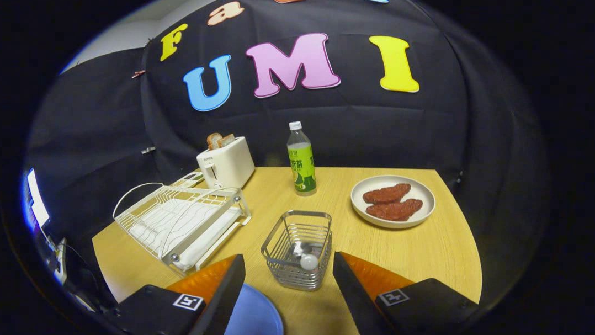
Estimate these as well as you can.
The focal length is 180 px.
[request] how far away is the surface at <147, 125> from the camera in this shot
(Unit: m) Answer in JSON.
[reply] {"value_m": 0.835}
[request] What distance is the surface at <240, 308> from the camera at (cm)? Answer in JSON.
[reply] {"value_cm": 16.8}
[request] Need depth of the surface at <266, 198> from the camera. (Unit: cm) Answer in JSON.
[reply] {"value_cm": 48.9}
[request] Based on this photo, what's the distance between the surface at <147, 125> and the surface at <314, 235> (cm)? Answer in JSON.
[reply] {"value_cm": 122.8}
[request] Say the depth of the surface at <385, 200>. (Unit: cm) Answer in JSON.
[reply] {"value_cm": 35.4}
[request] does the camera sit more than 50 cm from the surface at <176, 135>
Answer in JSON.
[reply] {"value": true}
